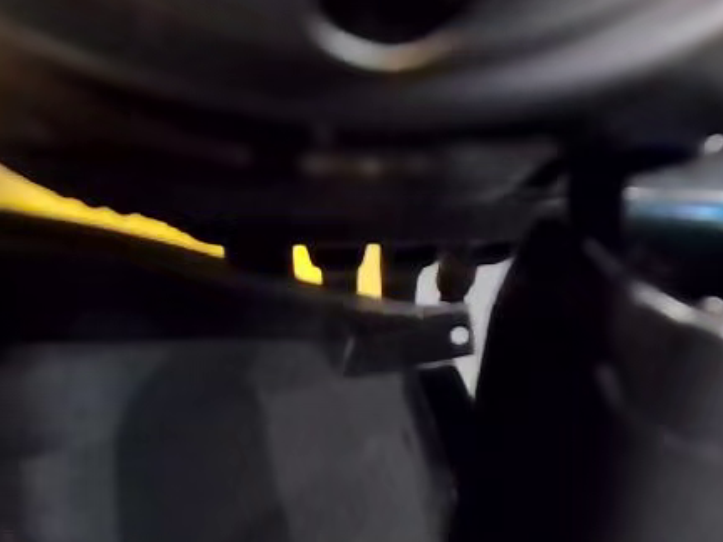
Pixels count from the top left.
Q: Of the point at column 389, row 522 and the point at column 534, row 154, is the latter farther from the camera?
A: nope
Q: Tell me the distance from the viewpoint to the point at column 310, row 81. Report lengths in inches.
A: 1.9 in
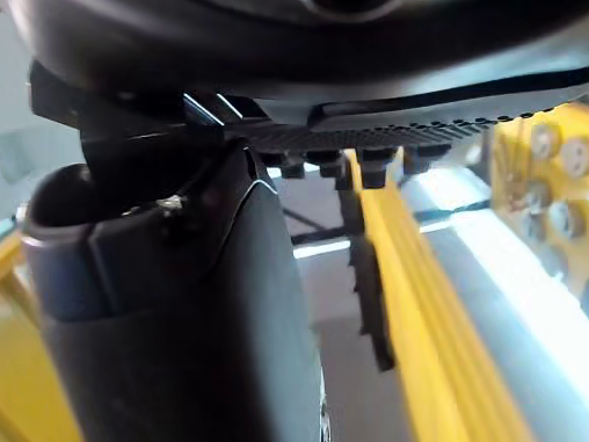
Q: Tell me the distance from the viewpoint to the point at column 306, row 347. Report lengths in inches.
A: 3.7 in
